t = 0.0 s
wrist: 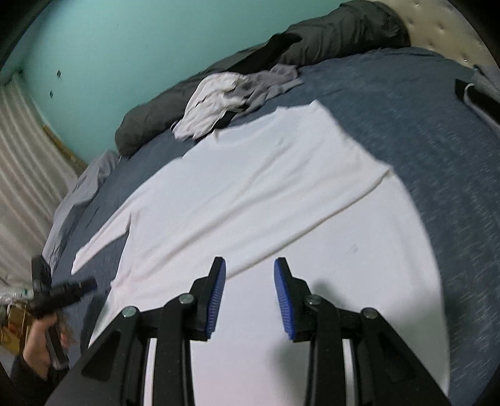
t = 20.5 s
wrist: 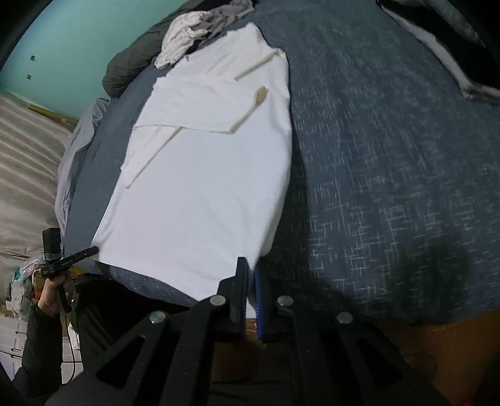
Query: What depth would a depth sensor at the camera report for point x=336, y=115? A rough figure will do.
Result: 18 centimetres
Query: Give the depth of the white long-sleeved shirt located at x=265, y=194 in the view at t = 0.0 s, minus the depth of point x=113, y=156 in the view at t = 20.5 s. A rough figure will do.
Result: -32 centimetres
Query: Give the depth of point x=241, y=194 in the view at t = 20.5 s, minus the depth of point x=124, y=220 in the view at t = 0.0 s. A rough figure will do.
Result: -20 centimetres
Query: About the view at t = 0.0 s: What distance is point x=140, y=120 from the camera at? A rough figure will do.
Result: 86 centimetres
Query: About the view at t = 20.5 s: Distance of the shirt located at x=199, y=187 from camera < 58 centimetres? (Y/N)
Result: Y
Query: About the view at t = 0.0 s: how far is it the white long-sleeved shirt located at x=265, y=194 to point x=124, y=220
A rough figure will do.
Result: 40 centimetres
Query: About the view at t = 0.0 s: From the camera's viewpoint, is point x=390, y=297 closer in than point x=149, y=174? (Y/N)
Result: Y
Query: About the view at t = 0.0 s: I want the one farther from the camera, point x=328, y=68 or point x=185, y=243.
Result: Point x=328, y=68
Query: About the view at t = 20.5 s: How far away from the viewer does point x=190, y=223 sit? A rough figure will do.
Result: 26 centimetres
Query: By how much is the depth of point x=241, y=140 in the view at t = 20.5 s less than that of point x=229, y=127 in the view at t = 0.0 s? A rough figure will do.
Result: 24 centimetres
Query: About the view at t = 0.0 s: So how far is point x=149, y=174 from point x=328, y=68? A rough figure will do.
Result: 73 centimetres
